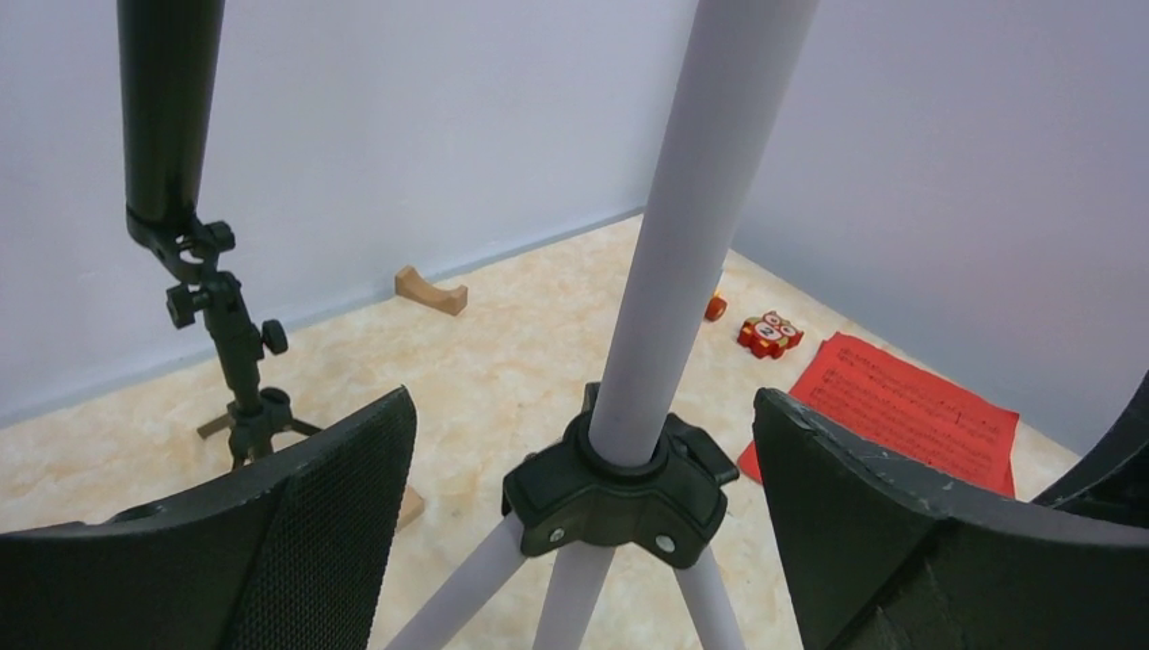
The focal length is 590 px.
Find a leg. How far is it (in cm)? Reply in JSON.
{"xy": [484, 572], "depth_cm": 16.1}
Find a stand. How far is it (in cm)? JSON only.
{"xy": [615, 488], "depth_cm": 15.6}
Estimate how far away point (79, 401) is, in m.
0.470
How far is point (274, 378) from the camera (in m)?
0.521
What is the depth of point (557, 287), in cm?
70.1
